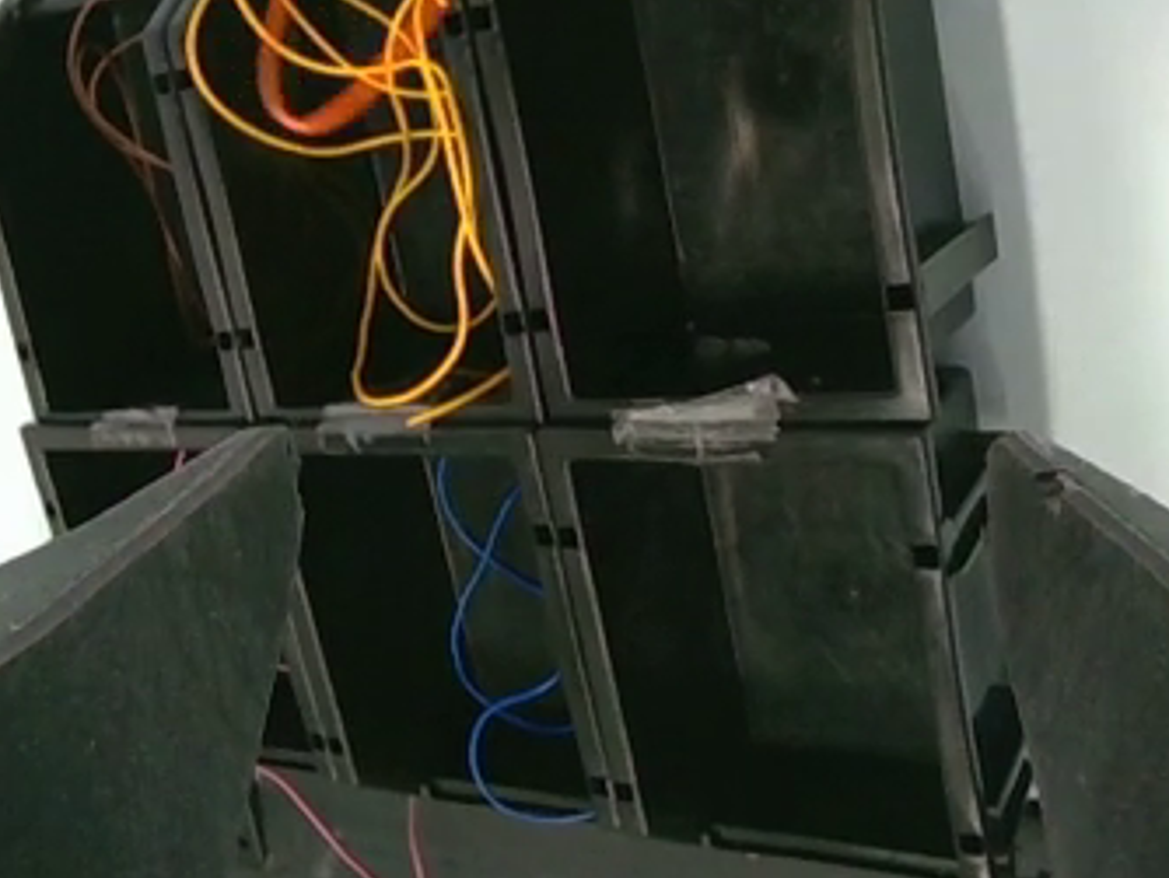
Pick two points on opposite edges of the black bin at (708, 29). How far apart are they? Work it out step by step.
True span ≈ 12.7 cm
Opposite edges: (500, 148), (941, 68)
Span in pixels = sqrt((941 - 500)^2 + (148 - 68)^2) = 448 px
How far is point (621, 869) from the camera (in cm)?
54.5
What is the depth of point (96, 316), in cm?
55.0
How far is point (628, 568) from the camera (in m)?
0.432
